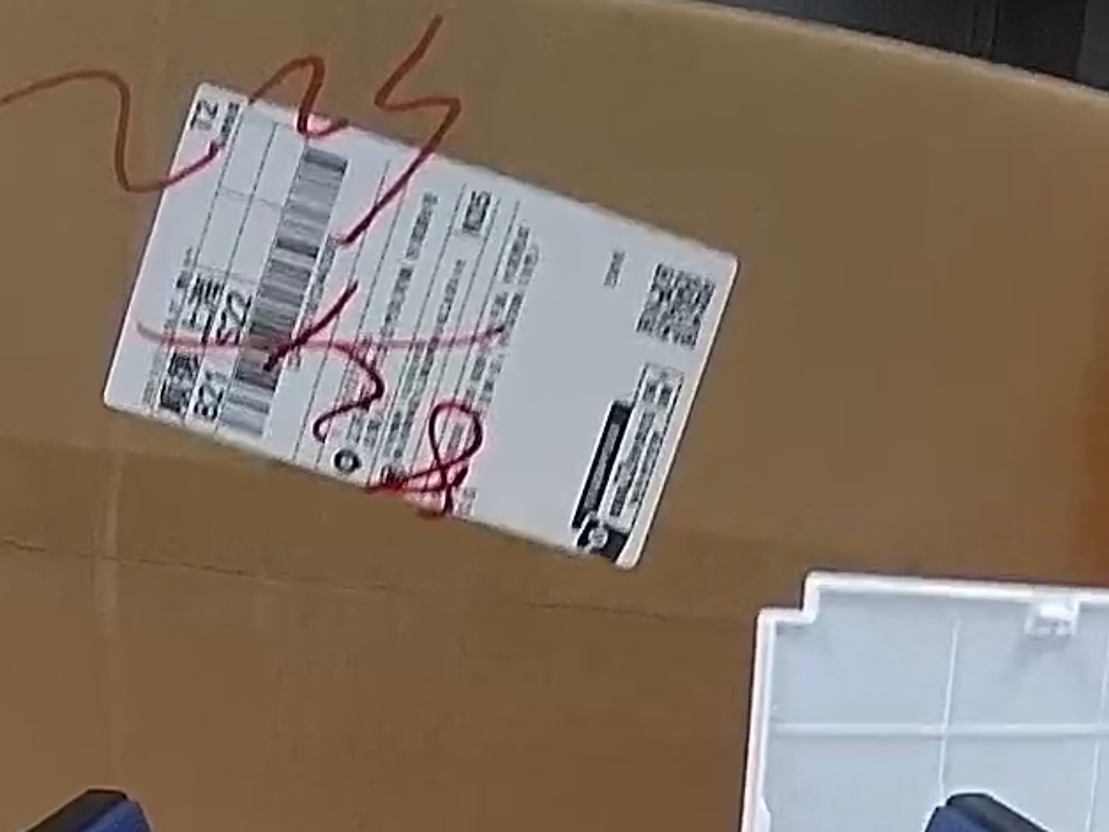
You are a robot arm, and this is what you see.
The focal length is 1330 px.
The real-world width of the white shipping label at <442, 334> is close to 0.077 m.
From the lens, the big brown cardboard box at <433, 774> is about 0.320 m away.
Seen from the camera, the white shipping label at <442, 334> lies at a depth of 0.294 m.
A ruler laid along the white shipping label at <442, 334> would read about 0.129 m.
